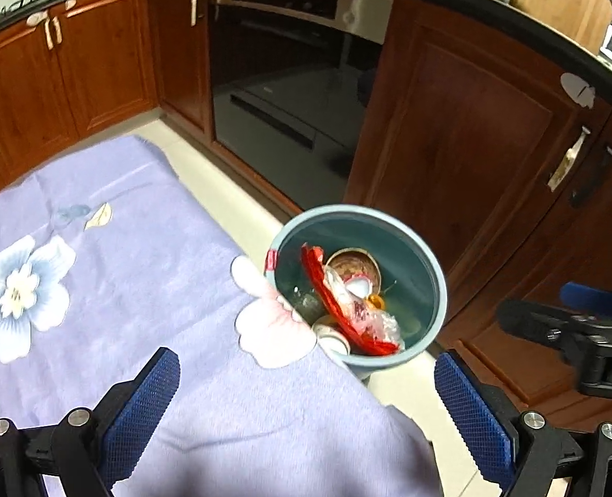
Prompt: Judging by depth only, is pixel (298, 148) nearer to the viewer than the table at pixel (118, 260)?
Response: Nope.

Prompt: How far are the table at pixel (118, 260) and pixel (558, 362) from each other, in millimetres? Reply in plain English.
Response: The distance of the table at pixel (118, 260) from pixel (558, 362) is about 770 mm.

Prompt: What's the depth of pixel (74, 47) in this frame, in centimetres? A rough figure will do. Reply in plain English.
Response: Pixel (74, 47) is at a depth of 80 cm.

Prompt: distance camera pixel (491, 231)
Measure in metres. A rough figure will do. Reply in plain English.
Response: Relative to the camera, pixel (491, 231) sits at a depth of 0.49 m.

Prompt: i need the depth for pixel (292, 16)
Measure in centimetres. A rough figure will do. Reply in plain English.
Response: The z-distance from the camera to pixel (292, 16) is 55 cm.

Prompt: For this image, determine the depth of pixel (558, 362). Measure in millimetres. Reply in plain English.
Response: Along the camera's viewing axis, pixel (558, 362) is 469 mm out.

